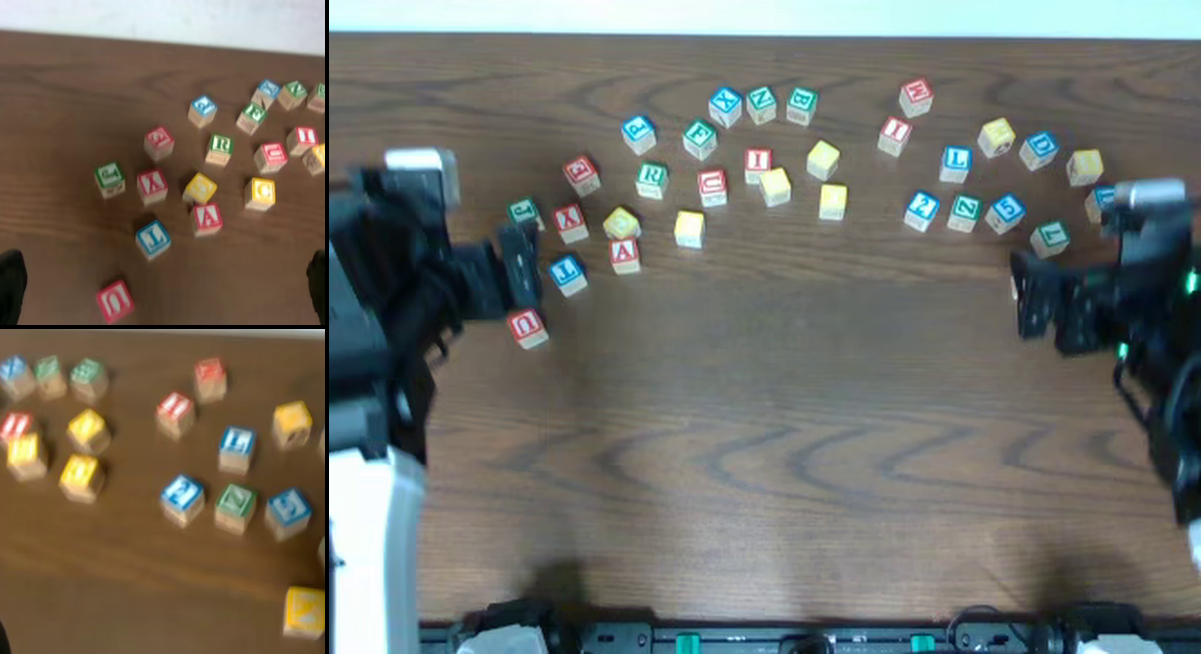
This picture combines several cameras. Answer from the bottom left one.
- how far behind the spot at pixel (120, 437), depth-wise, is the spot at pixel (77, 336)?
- Roughly 104 mm.
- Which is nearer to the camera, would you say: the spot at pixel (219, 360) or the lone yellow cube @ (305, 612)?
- The lone yellow cube @ (305, 612), it seems.
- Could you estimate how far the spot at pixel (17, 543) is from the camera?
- I'd estimate 425 mm.
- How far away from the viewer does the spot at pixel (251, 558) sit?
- 377 mm.
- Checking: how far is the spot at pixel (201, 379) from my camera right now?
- Its depth is about 461 mm.
